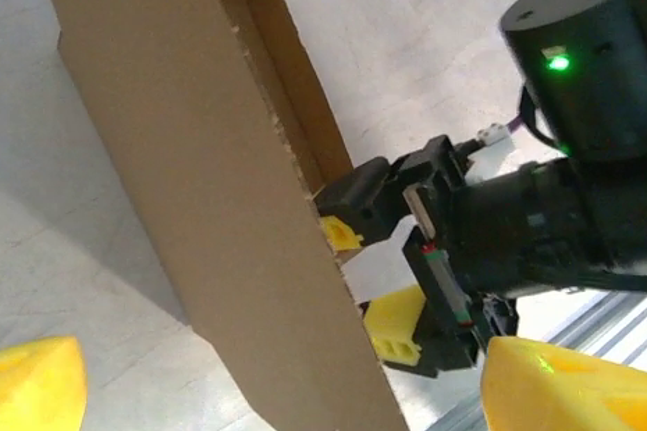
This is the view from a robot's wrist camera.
Which side would I find the cardboard at [214, 152] on relative to my fingers, left or right? left
How far should I advance the hand so its fingertips are level with the cardboard at [214, 152]? (Unit: centimeters) Leave out the unit. 9
